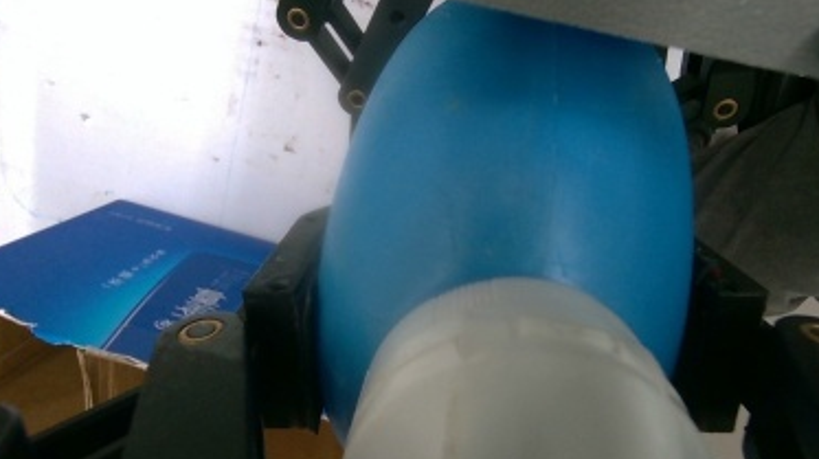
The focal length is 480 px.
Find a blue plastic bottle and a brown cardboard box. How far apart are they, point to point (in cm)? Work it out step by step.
Blue plastic bottle: pixel (519, 172), depth ≈ 6.9 cm
Brown cardboard box: pixel (27, 374), depth ≈ 31.5 cm
Gap across the image ≈ 30.6 cm
Depth gap = 31.5 − 6.9 = 24.6 cm
Straight-line distance = √(gap across the image² + depth gap²) = √(30.6² + 24.6²) = 39.3 cm
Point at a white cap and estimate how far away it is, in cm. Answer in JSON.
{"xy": [519, 383], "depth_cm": 5.0}
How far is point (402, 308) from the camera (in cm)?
7.0
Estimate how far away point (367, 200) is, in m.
0.076
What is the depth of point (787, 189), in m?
0.444
